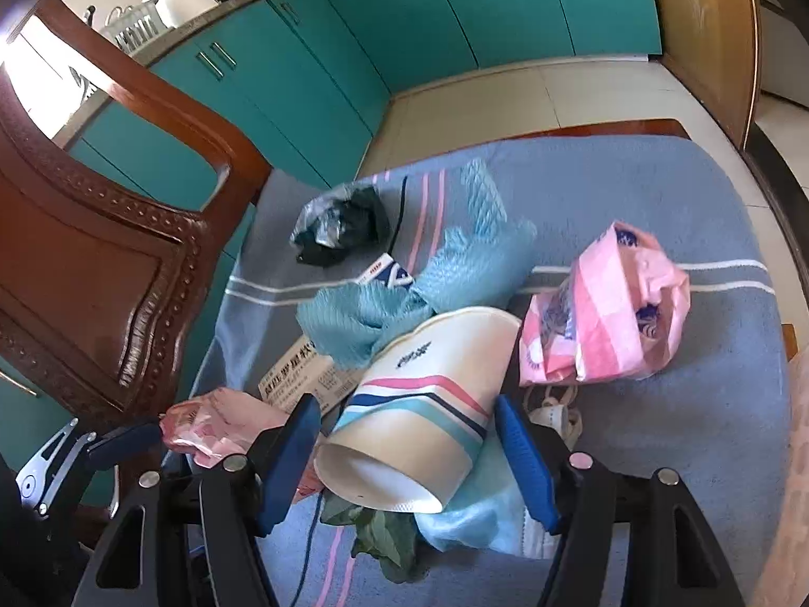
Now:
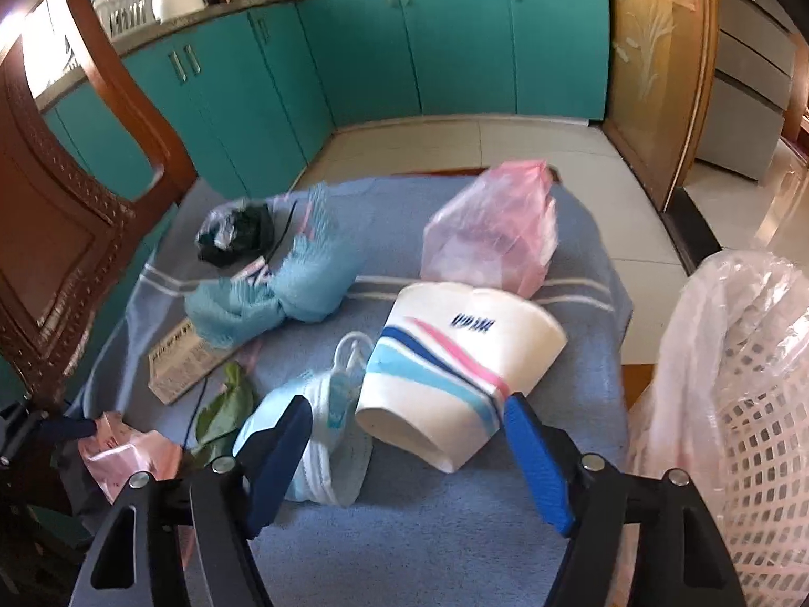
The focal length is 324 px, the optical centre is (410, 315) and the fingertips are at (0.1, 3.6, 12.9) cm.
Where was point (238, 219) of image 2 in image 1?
[345, 211]
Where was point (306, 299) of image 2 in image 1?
[469, 304]
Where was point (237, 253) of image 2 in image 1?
[348, 249]
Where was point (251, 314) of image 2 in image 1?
[396, 326]
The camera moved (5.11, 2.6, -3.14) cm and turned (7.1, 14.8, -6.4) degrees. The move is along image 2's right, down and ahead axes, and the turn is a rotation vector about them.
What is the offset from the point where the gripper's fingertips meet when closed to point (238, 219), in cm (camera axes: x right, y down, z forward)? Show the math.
Same point in image 1: (345, 211)
Lens distortion: too large to triangulate
Depth ≈ 23.4 cm
Right of the camera ≈ -14.3 cm
Down from the camera ≈ -8.0 cm
From the fingertips = (right, down, depth) - fingertips = (-14.3, -8.0, 23.4) - (0.1, 3.6, 12.9) = (-14.4, -11.6, 10.5) cm
Would the fingertips close on that exact spot? no
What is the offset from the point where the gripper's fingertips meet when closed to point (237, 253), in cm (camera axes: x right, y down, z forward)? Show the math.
Same point in image 1: (348, 249)
Lens distortion: too large to triangulate
Depth ≈ 25.4 cm
Right of the camera ≈ -15.3 cm
Down from the camera ≈ -5.4 cm
From the fingertips = (right, down, depth) - fingertips = (-15.3, -5.4, 25.4) - (0.1, 3.6, 12.9) = (-15.4, -9.0, 12.5) cm
Would the fingertips close on that exact spot? no
